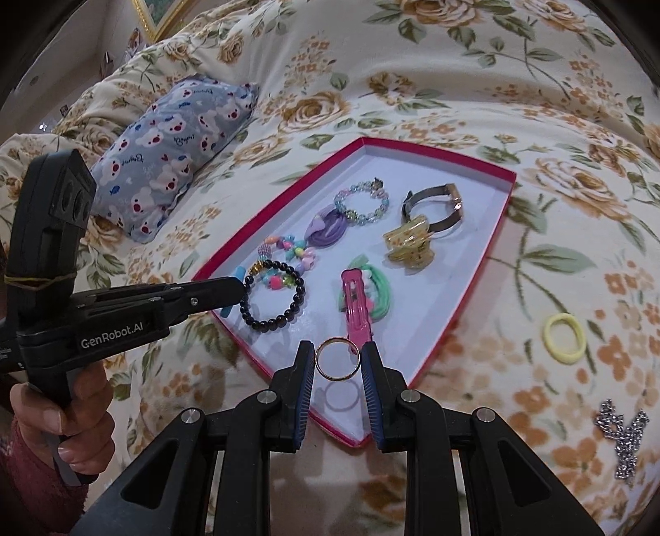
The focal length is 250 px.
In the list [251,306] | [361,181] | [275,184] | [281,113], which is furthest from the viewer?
[281,113]

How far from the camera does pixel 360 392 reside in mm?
151

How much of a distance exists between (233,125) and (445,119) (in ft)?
1.83

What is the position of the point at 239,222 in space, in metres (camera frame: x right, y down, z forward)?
(-0.136, -0.086, 0.336)

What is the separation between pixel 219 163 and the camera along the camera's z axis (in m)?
0.57

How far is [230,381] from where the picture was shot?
0.17 metres

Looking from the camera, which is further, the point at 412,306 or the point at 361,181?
the point at 361,181

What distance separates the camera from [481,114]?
31.8 cm

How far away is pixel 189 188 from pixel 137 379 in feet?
1.66

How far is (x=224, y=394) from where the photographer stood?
160 mm

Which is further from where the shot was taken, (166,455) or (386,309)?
(386,309)

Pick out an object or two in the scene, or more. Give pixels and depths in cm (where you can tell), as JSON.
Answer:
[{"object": "sparkly silver clip", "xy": [623, 432]}, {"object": "blue bear-print pillow", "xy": [173, 144], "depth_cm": 45.8}, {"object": "pink hair clip", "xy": [357, 305], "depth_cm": 16.9}, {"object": "black bead bracelet", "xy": [272, 321]}, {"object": "yellow hair tie", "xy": [562, 337]}, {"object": "red-rimmed box", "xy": [440, 295], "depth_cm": 17.7}]

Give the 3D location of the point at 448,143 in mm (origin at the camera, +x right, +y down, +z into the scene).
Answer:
(166, -204, 304)

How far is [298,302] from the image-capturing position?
20.2cm

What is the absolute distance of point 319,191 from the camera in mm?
295

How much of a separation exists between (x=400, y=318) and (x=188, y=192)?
1.996ft

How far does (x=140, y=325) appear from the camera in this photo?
8.7 centimetres

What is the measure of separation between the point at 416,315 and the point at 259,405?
13.1 centimetres
